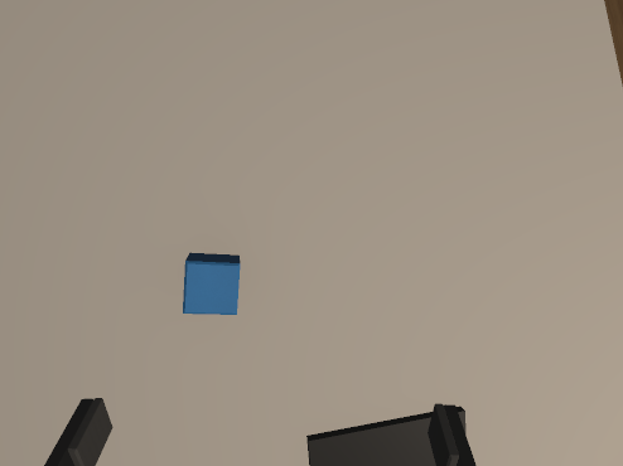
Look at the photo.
distance from the spot at (251, 281) to the cube @ (211, 284) is roughly 3.6 cm
The camera is separated from the cube @ (211, 284) by 21.4 cm.
Taking depth into account, the spot at (559, 450) and the spot at (136, 380) are 29.3 cm apart.
Between the spot at (482, 86) and the spot at (559, 450), the one lying at greater depth is the spot at (559, 450).
The Euclidean distance from the spot at (482, 86) to the spot at (129, 39) measures 20.3 cm.
From where the picture was taken, the spot at (251, 281) is about 24.6 cm away.
Measured point to point, the spot at (276, 98) and the spot at (158, 281) are 12.2 cm apart.
The spot at (129, 39) is at a depth of 21.9 cm.
